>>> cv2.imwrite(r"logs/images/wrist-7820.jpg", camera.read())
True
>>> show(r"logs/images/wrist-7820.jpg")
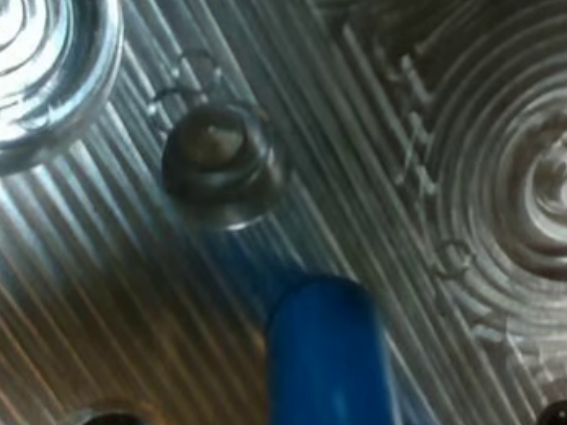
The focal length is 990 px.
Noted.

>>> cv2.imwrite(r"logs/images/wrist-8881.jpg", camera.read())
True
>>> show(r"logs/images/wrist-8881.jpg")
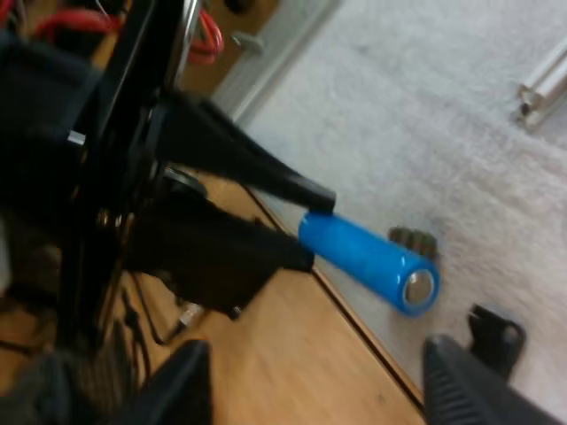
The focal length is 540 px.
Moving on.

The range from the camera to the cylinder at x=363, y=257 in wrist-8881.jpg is 18.4 centimetres.
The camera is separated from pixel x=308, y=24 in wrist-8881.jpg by 66.8 centimetres.
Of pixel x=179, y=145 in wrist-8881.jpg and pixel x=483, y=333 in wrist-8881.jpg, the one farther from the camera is pixel x=483, y=333 in wrist-8881.jpg.
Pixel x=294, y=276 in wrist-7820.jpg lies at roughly 14.7 centimetres from the camera.
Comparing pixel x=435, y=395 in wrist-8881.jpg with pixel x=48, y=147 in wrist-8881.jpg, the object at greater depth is pixel x=48, y=147 in wrist-8881.jpg.
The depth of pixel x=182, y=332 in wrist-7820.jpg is 14.7 centimetres.
